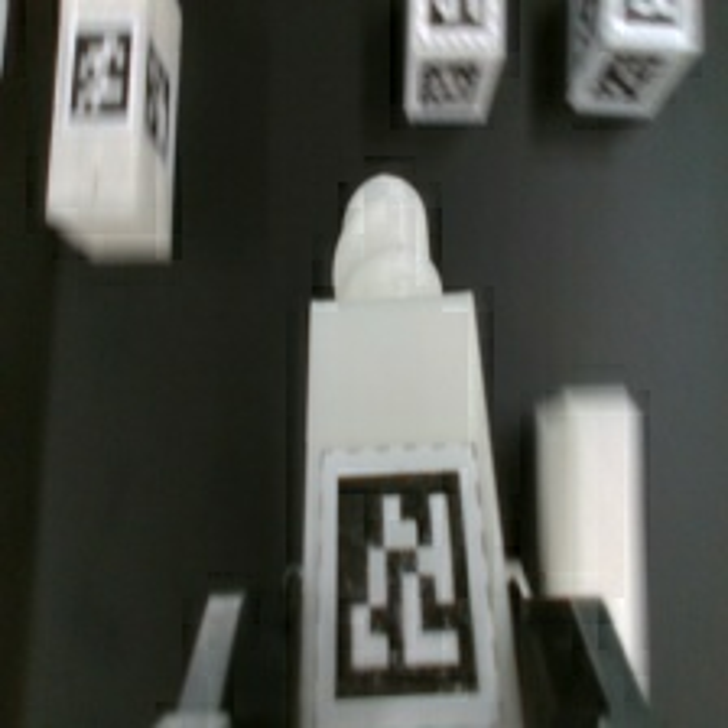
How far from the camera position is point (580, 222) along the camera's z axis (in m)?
0.192

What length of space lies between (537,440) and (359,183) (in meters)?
0.084

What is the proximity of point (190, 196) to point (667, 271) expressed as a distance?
7.04 inches

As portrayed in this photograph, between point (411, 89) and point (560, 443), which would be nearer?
point (560, 443)

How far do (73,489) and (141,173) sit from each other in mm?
70

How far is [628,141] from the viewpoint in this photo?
195mm

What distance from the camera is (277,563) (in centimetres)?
18.1

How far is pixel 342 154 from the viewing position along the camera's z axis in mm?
196

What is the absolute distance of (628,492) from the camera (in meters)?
0.154

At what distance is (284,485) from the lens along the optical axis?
0.603ft

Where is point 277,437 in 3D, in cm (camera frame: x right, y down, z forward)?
(-3.3, 1.6, 18.6)

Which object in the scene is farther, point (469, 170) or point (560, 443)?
point (469, 170)

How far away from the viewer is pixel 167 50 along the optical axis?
0.609 feet

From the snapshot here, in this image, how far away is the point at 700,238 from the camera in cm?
19.1

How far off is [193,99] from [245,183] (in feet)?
0.093

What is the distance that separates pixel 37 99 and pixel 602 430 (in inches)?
8.48

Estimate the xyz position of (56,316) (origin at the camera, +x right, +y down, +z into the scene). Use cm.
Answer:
(-11.6, -0.9, 19.1)

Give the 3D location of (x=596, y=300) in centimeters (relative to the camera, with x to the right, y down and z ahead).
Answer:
(8.3, -1.2, 18.9)

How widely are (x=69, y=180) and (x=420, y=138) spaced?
12.0cm

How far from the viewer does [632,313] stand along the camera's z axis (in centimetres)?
18.8
